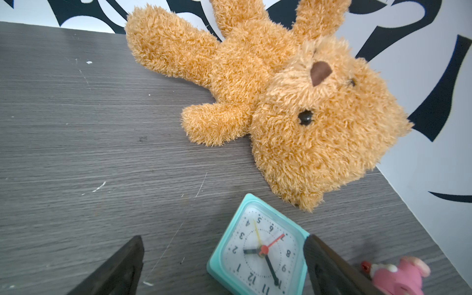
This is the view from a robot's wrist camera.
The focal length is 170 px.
right shift needed to reach the pink toy located at (x=399, y=275)?
Answer:
Yes
Relative to the claw's center line in the wrist camera, how far up or down is the teddy bear located at (x=294, y=102)? In cm, please. Just the number. Use signs: + is up.
Answer:
+6.0
What move in the plane at right angles to the fingers makes the tool tip face the teal clock located at (x=260, y=250) head-on? In cm, please. Just the number. Count right and up as positive.
Answer:
+2.3, -2.2
The teddy bear located at (x=294, y=102) sits on which side of the fingers, left or right?
Answer:
right
Teleop check — nudging the hand 10cm forward, would it still be short of the teddy bear located at (x=294, y=102)?
Answer:
No
Along the approach direction, how far must the gripper still advance to reach the teal clock located at (x=260, y=250)? In cm, please. Just the number.
Answer:
1.1
How far does the hand need to go straight ahead to be even with the pink toy located at (x=399, y=275)? In cm, please. Just the number.
Answer:
0.9
